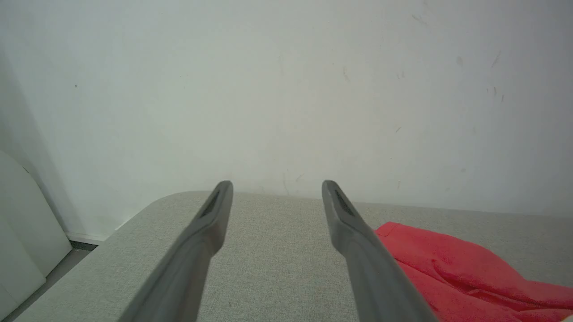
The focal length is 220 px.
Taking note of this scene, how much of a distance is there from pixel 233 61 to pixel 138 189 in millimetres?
474

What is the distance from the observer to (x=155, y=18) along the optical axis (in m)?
0.419

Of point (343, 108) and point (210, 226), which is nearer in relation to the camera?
point (210, 226)

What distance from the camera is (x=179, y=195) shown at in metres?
0.479

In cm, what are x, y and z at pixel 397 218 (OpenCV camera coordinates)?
(17.2, 9.8, 33.5)

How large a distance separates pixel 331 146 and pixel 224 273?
326 millimetres

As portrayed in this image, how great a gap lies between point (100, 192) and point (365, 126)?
78.5 centimetres

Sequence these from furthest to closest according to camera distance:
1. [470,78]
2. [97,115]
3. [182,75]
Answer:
[97,115] → [182,75] → [470,78]

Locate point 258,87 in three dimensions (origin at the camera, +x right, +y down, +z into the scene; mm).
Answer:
(-56, -140, 450)

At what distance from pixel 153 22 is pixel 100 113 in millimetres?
279

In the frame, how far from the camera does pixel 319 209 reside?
37.0cm

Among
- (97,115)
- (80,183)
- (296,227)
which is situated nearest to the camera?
(296,227)

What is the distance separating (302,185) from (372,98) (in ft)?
0.834

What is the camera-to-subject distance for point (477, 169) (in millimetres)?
457

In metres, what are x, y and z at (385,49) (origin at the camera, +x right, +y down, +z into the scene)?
(0.179, -0.190, 0.386)

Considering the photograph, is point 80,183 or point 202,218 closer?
point 202,218

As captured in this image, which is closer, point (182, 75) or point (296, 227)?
point (296, 227)

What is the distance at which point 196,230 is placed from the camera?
7.7 centimetres

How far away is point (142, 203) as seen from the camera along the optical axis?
0.651m

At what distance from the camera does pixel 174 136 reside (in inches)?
20.92

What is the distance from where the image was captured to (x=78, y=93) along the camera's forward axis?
0.515 meters

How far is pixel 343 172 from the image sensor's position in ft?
1.669

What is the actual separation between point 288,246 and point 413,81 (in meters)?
0.367
